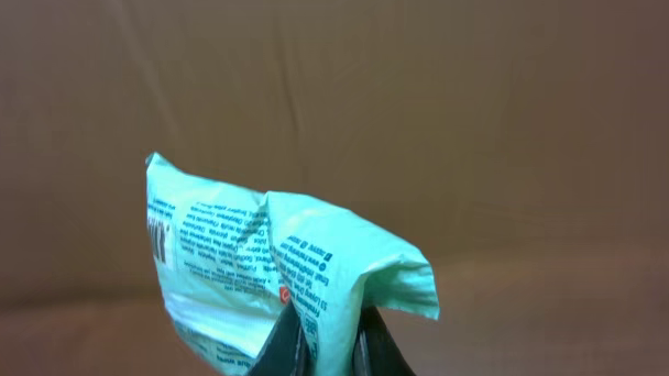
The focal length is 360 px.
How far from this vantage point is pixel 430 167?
1.566ft

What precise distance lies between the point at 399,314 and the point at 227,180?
0.932 feet

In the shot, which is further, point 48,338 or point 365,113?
point 48,338

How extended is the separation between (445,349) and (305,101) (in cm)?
32.8

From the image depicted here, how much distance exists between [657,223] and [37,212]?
2.806 ft

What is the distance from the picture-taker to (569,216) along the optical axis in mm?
520

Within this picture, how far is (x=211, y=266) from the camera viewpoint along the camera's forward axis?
0.10 meters

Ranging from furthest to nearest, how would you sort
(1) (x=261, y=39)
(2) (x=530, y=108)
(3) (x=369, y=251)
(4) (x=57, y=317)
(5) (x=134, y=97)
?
(4) (x=57, y=317), (2) (x=530, y=108), (5) (x=134, y=97), (1) (x=261, y=39), (3) (x=369, y=251)

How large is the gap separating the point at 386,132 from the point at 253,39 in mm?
185

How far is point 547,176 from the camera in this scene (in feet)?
1.64

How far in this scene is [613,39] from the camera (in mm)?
370

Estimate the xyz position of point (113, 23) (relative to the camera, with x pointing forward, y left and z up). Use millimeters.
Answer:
(330, 208, 155)

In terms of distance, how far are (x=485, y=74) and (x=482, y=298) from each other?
273 mm

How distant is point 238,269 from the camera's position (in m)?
0.10

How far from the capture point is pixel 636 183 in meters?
0.52

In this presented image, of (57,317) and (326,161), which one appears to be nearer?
(326,161)

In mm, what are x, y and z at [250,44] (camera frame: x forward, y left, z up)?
(352, 84, 143)

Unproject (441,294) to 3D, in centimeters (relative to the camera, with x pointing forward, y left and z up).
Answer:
(46.7, -14.0, -13.9)

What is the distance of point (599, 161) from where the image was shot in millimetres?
485

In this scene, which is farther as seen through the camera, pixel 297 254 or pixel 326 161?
pixel 326 161

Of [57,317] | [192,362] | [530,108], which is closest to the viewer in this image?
[530,108]

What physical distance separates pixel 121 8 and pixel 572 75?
0.47 metres

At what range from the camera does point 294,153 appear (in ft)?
1.47
